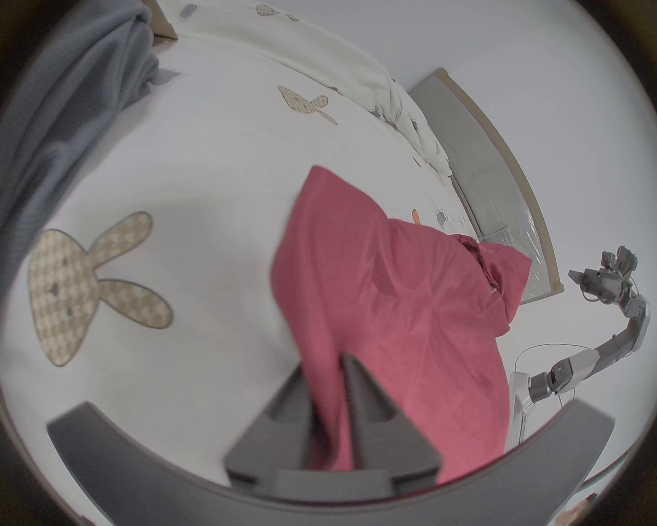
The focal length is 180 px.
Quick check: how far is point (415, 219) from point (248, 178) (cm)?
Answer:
22.7
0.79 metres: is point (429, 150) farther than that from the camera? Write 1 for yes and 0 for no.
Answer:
0
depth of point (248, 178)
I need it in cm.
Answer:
9.8
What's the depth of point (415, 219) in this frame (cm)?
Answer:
24.0
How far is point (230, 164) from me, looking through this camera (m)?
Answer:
0.093
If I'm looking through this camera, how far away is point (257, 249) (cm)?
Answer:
9.0
